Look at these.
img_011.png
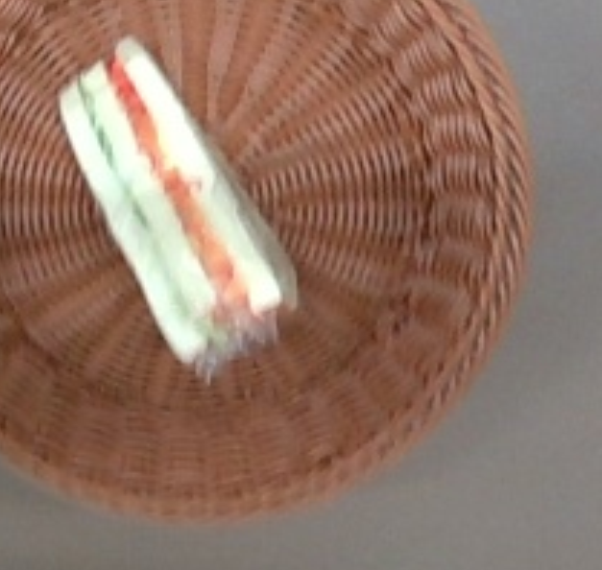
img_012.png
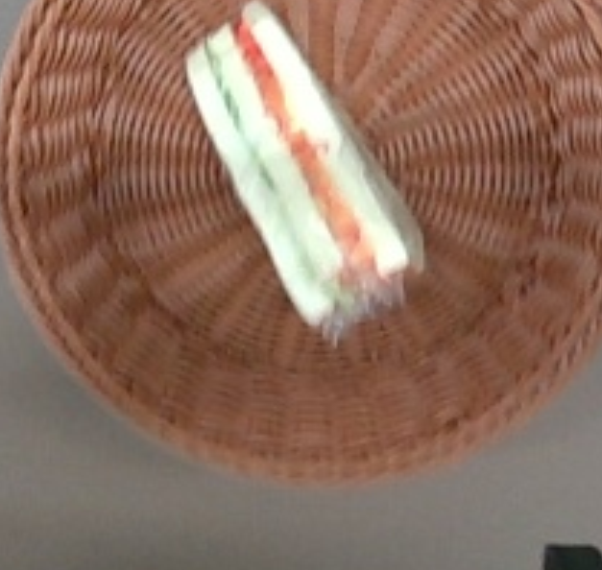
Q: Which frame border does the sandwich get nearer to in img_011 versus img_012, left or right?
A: left
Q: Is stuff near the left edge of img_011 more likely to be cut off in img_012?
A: no
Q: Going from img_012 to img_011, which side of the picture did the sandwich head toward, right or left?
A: left
